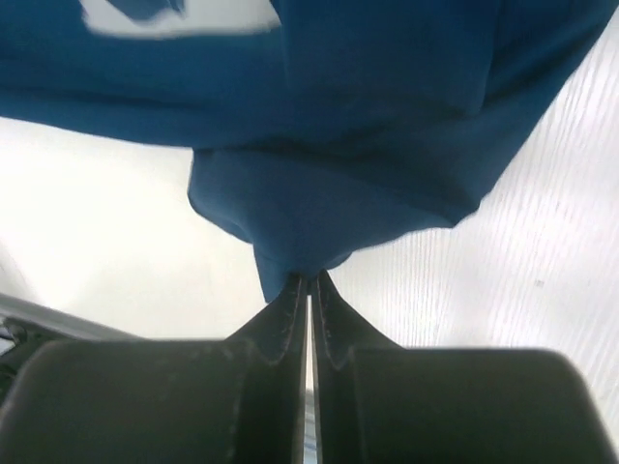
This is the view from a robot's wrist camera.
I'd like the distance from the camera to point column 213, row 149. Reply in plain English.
The estimated depth of point column 213, row 149 from the camera is 29.6 cm.
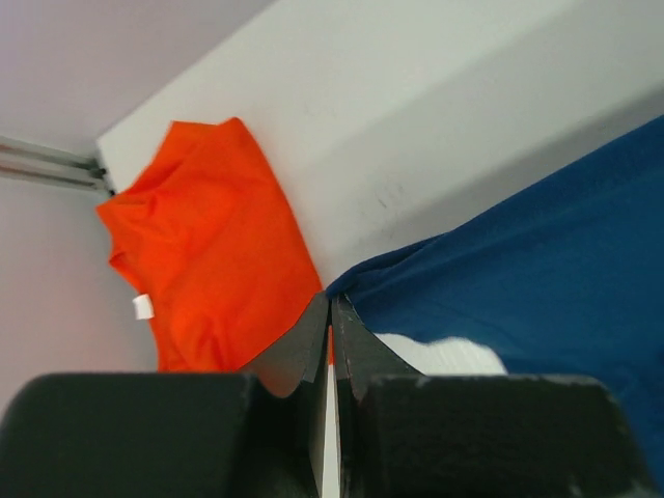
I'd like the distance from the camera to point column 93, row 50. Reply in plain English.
The estimated depth of point column 93, row 50 from the camera is 35.3 cm.
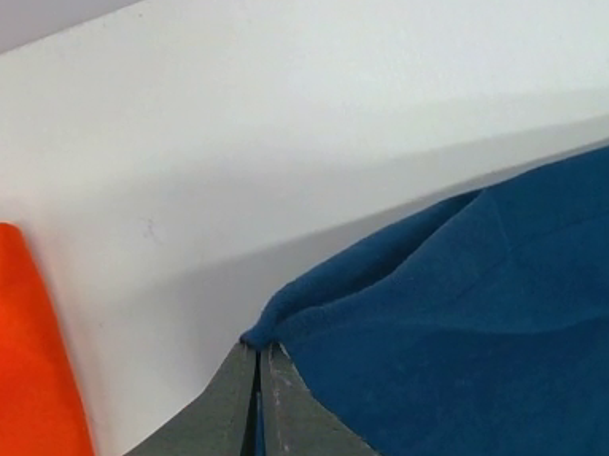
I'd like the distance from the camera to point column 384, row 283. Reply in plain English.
The estimated depth of point column 384, row 283 from the camera is 24.9 cm.
